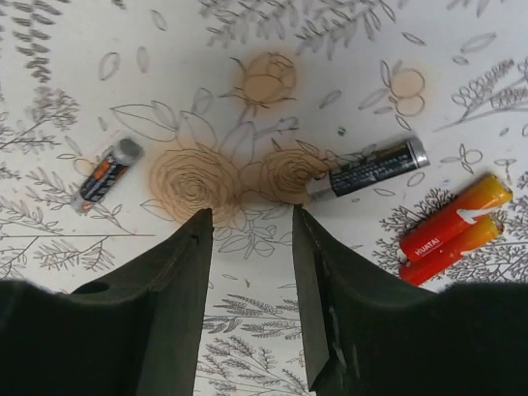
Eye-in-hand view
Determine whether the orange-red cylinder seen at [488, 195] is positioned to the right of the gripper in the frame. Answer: Yes
